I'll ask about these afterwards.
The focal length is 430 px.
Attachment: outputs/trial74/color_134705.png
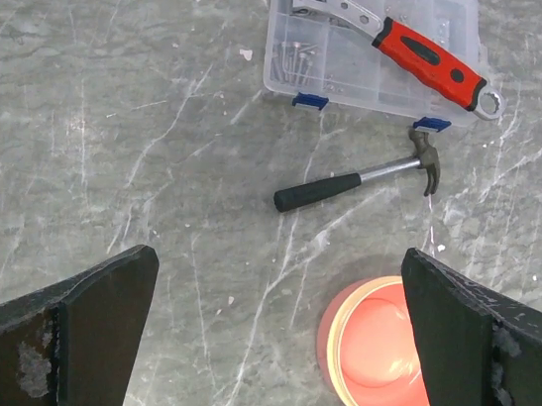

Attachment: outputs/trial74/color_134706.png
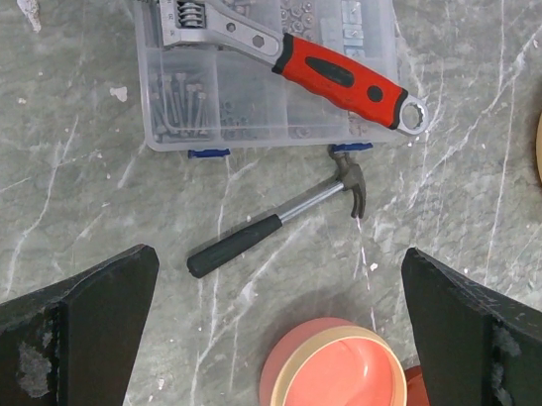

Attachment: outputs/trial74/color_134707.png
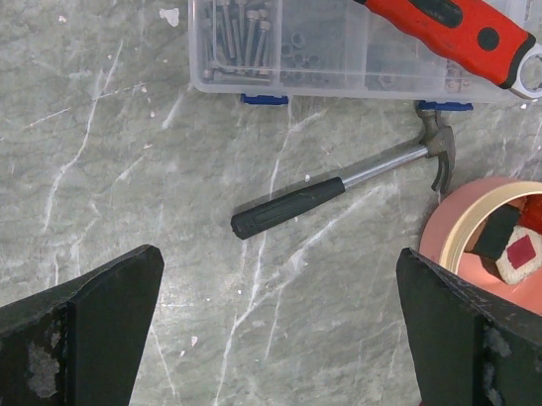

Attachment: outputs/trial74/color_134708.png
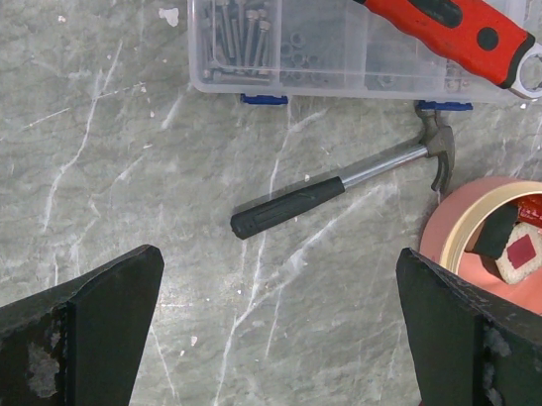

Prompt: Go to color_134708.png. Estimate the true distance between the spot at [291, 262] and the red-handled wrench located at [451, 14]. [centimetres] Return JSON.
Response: {"result_cm": 18.9}

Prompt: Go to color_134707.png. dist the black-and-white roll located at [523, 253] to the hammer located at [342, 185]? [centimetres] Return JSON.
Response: {"result_cm": 14.5}

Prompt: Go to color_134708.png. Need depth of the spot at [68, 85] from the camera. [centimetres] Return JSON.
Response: {"result_cm": 27.1}

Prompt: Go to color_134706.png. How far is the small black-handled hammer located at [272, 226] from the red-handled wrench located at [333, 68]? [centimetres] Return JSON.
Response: {"result_cm": 13.0}

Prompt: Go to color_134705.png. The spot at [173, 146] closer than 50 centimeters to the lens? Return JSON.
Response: {"result": true}

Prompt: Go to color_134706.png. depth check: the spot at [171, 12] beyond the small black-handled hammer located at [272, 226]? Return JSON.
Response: {"result": false}

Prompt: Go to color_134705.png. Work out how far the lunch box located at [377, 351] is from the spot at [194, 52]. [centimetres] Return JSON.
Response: {"result_cm": 31.1}

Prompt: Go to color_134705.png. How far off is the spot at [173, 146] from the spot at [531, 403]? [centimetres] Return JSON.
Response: {"result_cm": 33.9}

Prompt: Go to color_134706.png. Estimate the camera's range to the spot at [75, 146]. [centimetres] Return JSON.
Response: {"result_cm": 31.2}

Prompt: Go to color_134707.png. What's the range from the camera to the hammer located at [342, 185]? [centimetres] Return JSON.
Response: {"result_cm": 29.3}

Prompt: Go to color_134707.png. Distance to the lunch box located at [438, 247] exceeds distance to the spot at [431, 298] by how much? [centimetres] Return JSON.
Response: {"result_cm": 17.9}

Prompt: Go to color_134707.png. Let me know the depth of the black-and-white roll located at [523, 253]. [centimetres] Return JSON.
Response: {"result_cm": 30.2}

